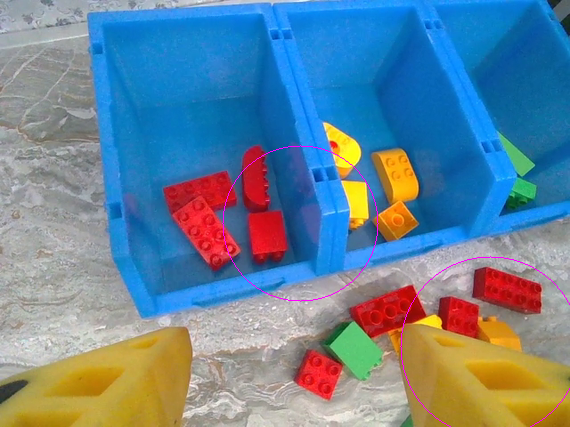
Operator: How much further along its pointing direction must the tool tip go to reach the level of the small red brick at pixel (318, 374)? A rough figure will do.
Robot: 0.14m
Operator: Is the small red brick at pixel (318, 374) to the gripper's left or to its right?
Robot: right
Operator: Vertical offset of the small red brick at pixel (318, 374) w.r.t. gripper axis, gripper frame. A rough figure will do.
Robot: down 0.18m
